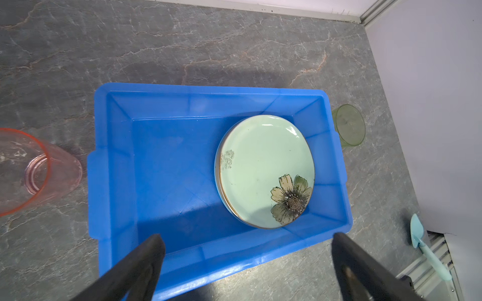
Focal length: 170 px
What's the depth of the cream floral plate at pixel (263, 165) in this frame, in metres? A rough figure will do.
About 0.33 metres.
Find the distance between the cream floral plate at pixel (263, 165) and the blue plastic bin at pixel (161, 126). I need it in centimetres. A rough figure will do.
It comes to 20 centimetres.
